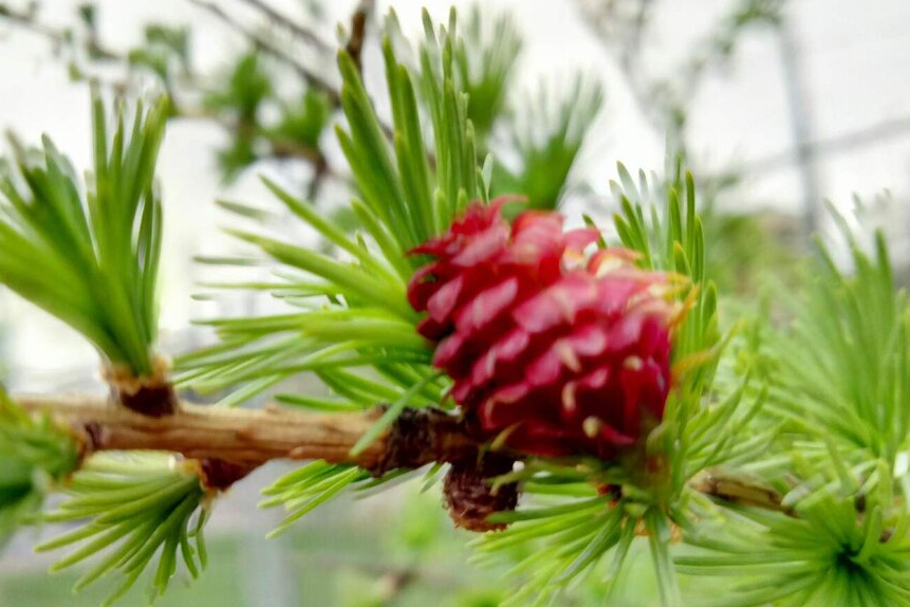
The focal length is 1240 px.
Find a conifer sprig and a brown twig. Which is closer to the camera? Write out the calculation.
Conifer sprig: pixel (367, 262), depth ~ 10.5 cm
Brown twig: pixel (361, 20), depth ~ 14.4 cm
Depths: 10.5 < 14.4
Closer to the camera: conifer sprig
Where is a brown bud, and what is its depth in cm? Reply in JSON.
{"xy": [478, 493], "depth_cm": 10.8}
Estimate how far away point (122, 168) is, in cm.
9.4
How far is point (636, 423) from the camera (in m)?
0.107
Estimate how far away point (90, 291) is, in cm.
9.7
